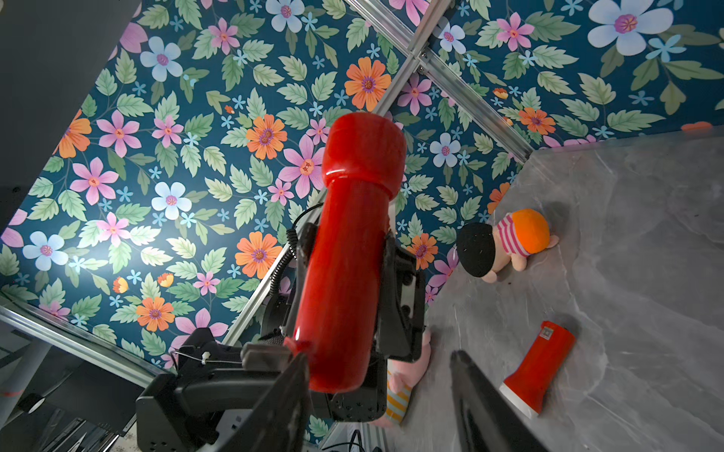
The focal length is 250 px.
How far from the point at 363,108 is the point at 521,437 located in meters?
0.647

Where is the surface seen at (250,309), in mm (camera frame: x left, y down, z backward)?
(316, 213, -650)

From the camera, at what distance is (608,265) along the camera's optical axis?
359mm

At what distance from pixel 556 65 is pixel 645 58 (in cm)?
11.4

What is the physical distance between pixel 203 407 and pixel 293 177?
459 mm

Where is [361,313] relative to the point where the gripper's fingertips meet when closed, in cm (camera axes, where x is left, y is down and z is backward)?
(0.6, -1.2, -1.6)

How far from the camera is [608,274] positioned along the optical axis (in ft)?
1.153

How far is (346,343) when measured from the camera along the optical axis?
0.106 m

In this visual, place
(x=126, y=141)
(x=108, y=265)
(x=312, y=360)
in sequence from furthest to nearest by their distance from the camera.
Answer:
(x=108, y=265) → (x=126, y=141) → (x=312, y=360)

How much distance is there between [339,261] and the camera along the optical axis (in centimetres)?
11.3

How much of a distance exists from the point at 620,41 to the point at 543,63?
0.112 m

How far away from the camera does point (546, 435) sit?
1.028 ft

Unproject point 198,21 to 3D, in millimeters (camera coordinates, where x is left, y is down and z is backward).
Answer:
(383, -404, -551)

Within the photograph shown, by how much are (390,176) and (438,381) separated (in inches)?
20.07

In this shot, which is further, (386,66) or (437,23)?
(386,66)

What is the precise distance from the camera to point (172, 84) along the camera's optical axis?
0.566 m

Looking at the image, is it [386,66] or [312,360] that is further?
[386,66]

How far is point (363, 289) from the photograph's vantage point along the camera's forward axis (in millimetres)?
114

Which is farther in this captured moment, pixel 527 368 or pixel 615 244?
pixel 615 244

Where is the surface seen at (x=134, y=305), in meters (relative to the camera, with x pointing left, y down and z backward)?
(0.607, 0.202, -0.642)

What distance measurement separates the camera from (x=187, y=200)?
61.4cm

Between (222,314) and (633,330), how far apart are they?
0.807m

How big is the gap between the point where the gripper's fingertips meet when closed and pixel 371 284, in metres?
0.032

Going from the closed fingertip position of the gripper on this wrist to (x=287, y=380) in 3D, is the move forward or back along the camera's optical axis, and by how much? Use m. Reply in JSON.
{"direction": "back", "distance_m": 0.019}

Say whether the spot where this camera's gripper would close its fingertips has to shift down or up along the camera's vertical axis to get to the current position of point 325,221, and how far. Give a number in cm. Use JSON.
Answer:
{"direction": "up", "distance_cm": 5.0}

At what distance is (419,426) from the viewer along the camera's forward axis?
0.484 m

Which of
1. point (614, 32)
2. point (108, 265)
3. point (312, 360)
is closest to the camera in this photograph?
point (312, 360)
